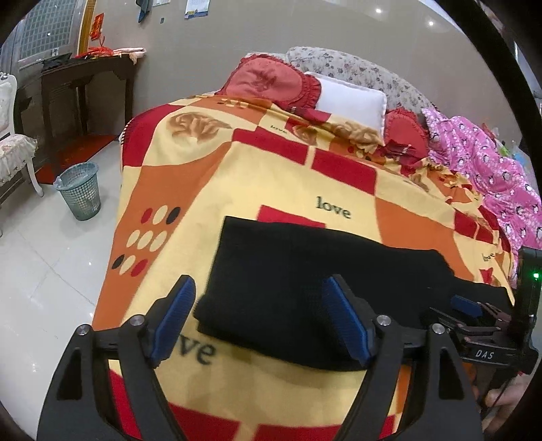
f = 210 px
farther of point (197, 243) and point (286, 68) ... Point (286, 68).
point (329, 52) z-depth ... 0.737 meters.
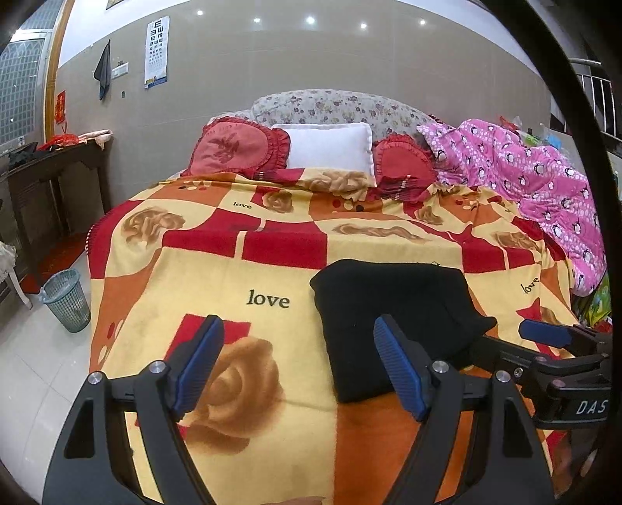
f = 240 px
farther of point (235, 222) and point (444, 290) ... Point (235, 222).
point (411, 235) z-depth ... 0.456 meters.
